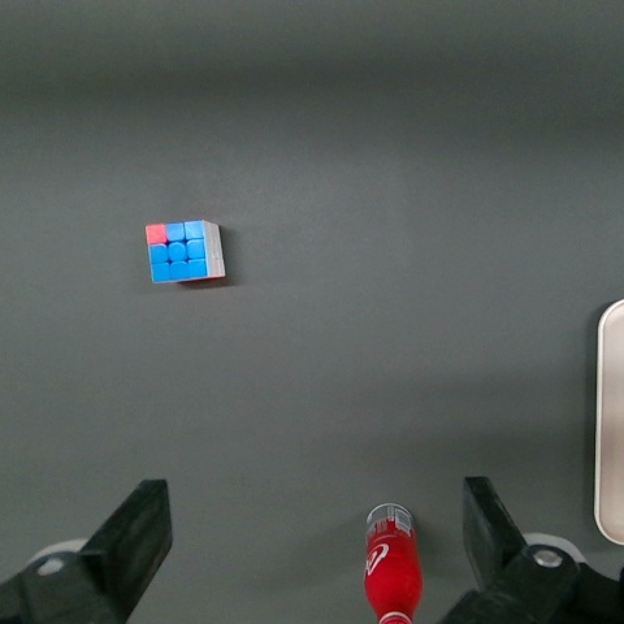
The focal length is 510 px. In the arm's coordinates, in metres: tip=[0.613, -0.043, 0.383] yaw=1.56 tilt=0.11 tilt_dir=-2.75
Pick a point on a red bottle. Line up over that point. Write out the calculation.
Red bottle: at (393, 581)
Going straight down, the gripper lands at: (352, 346)
Error right in the image ≈ 0.037 m
Error up in the image ≈ -0.182 m
Image right, in the arm's axes = (cos(yaw), sin(yaw)) = (cos(1.56), sin(1.56)) = (0.011, 1.000)
Image up, in the arm's axes = (-sin(yaw), cos(yaw)) = (-1.000, 0.011)
Move = error right × image right + error up × image up = 0.037 × (0.011, 1.000) + (-0.182) × (-1.000, 0.011) = (0.182, 0.035) m
New position = tip + move = (0.613, -0.043) + (0.182, 0.035) = (0.795, -0.008) m
Length of the move = √(0.182² + 0.035²) = 0.185 m
Lined up before the move (within 0.02 m)? 0.185 ≥ 0.02, so no
